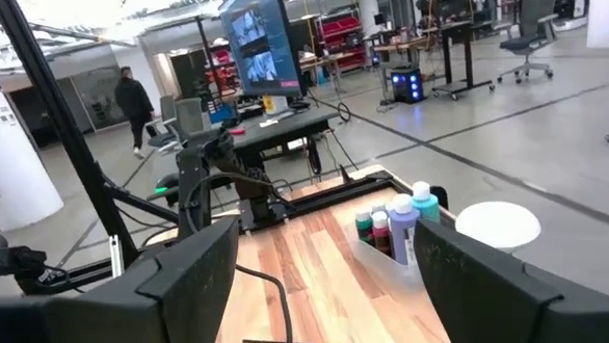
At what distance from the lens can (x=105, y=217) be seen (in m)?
0.80

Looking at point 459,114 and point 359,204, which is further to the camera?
point 459,114

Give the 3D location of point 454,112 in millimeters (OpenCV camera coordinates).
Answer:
(1858, -726, 4225)

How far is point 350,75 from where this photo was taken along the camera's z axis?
6.27m

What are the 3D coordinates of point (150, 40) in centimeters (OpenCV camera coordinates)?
(-233.4, -198.5, 504.4)

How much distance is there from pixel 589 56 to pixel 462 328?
6837 millimetres

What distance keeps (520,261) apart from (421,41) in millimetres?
5390

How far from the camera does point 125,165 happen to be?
4.84 meters

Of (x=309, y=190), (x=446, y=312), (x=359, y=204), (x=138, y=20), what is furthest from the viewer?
(x=138, y=20)

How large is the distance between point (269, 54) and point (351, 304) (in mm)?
933

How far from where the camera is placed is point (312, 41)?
553.6cm

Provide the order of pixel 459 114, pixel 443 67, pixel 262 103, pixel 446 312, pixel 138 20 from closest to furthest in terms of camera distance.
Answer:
pixel 446 312
pixel 262 103
pixel 459 114
pixel 138 20
pixel 443 67

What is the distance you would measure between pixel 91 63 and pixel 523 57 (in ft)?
22.30

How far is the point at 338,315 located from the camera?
1.868ft

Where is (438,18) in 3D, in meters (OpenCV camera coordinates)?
(1.785, -2.051, 4.562)

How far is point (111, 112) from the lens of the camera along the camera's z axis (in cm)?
526.2

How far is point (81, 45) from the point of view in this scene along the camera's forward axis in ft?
15.92

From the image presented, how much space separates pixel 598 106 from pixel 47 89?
14.453 feet

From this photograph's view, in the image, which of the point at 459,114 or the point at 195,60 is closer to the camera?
the point at 459,114

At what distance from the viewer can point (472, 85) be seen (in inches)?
191.06

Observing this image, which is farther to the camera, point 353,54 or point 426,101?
point 353,54

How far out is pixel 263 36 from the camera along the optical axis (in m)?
1.20

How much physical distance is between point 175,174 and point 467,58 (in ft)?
15.78
